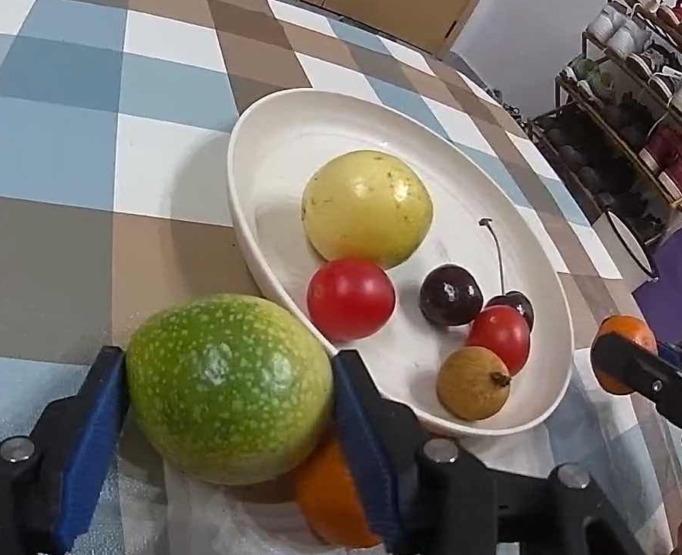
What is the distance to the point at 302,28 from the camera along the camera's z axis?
0.374 meters

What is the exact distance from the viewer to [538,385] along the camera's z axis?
207 mm

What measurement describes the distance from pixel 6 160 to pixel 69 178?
0.028 m

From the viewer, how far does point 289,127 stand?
22.8cm

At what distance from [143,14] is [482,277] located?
0.277 m

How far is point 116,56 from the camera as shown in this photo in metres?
0.221

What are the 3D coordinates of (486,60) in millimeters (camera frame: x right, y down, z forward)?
(809, -1083, 2189)

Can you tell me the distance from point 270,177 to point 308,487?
0.456 ft

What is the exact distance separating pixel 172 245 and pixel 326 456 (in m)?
0.098

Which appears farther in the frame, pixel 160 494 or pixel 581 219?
pixel 581 219

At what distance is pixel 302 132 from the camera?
0.237 meters

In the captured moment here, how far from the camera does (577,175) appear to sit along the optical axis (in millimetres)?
1480

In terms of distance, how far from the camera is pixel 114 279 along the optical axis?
0.145 metres

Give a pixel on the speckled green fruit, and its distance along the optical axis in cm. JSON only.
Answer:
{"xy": [228, 389], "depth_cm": 9.6}

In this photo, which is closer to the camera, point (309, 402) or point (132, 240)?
point (309, 402)

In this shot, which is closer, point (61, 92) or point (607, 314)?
point (61, 92)

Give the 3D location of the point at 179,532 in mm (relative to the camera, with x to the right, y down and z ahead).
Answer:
(-40, 71, 110)

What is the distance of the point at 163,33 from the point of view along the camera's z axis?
26.0 centimetres
